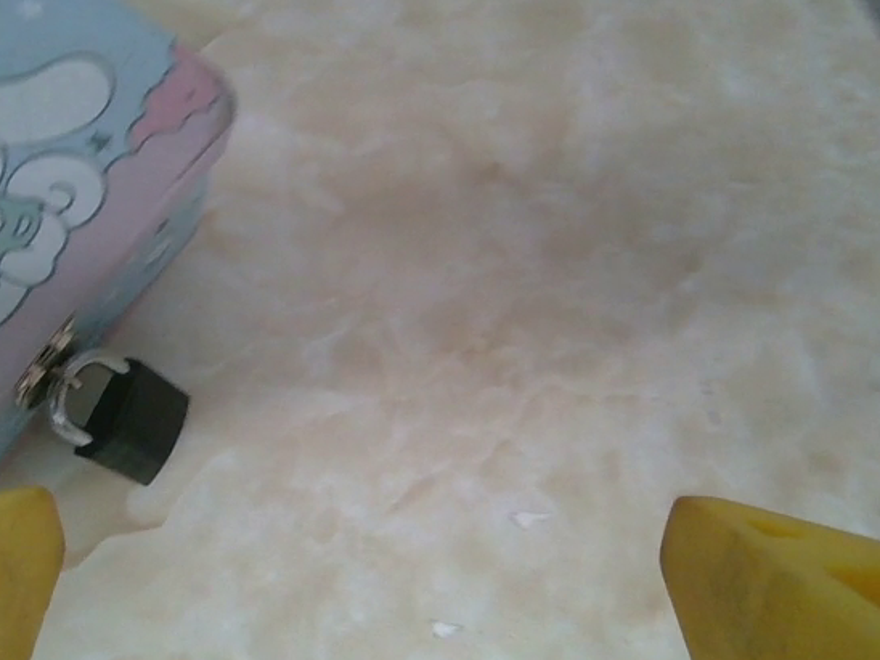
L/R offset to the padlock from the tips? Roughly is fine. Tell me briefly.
Roughly 3 in left for the padlock.
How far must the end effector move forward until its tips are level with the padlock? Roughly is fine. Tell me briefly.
Approx. 3 in.
